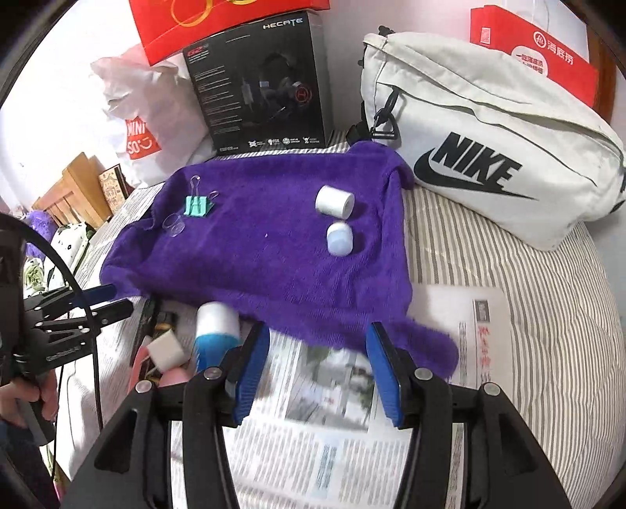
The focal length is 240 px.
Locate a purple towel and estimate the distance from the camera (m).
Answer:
(274,243), 0.242 m

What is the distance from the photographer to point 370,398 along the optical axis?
5.93 inches

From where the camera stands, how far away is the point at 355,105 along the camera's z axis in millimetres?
364

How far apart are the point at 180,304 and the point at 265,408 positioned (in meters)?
0.138

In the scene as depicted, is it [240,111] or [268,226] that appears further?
[240,111]

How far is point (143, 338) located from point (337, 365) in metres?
0.180

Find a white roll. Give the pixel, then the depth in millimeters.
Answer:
(334, 202), 233 millimeters

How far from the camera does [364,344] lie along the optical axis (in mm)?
163

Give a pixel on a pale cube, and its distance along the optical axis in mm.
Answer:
(166, 351), 161 mm

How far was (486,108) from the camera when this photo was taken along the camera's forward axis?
16.3 cm

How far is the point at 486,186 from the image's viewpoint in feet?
0.644

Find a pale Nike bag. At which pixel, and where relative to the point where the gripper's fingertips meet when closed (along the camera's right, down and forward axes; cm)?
(489, 129), offset (16.7, -17.1, 3.4)

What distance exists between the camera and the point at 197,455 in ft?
0.133

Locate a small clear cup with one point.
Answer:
(175, 225)

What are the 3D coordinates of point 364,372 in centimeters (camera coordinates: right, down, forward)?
(3.4, 7.8, 16.3)

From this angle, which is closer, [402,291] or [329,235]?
[402,291]

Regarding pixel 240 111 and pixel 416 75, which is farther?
pixel 240 111

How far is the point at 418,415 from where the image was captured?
0.061 meters

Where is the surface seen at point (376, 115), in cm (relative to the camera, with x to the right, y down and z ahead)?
(6.3, -16.5, 22.0)

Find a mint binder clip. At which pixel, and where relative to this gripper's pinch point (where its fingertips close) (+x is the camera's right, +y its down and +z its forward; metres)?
[197,206], offset (-0.161, -0.116, 0.155)

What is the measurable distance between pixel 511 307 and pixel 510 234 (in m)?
0.104

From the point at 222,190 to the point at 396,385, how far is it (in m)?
0.334

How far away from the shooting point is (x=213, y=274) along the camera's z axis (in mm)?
230
